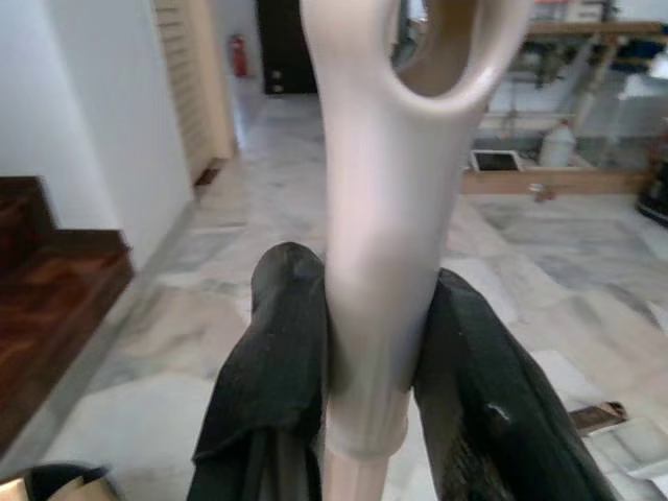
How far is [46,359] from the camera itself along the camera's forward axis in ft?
2.96

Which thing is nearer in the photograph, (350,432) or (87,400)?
(350,432)

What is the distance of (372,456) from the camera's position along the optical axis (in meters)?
0.11

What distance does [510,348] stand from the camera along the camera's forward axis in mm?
68

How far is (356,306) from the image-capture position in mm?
74

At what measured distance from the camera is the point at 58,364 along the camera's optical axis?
0.94 m

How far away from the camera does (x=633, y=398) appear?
1.01m

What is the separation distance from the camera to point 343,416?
9.5cm

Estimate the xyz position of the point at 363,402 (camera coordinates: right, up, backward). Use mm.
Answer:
(5, -33, -90)

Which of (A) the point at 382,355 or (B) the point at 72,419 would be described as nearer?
(A) the point at 382,355

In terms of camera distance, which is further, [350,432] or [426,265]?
[350,432]

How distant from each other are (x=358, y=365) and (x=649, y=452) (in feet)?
3.71

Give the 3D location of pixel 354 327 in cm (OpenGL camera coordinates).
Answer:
(0.3, -1.5, -7.7)

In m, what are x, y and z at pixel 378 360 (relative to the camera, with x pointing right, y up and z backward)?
(0.007, -0.022, -0.081)

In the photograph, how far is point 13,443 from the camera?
826 mm

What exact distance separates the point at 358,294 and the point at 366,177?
2.1cm

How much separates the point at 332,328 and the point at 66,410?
3.719 ft

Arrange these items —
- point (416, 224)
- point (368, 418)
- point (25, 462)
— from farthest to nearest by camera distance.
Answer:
point (25, 462)
point (368, 418)
point (416, 224)

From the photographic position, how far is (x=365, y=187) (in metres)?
0.06

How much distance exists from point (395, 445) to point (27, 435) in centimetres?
104.8

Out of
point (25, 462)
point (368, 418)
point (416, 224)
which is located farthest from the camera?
point (25, 462)

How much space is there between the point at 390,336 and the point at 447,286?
0.01 meters
